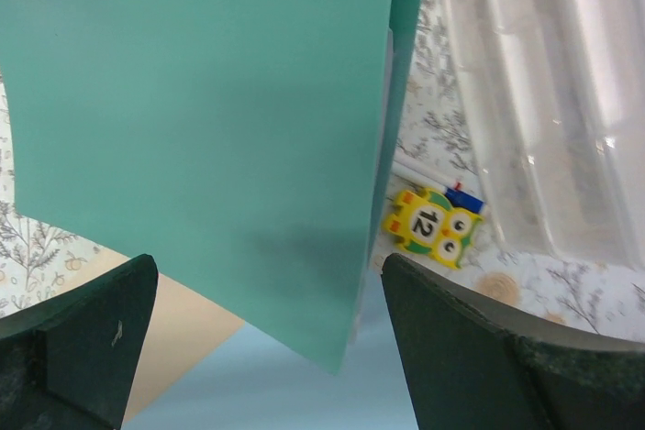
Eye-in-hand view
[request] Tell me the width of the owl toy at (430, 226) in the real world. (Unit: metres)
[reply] 0.067
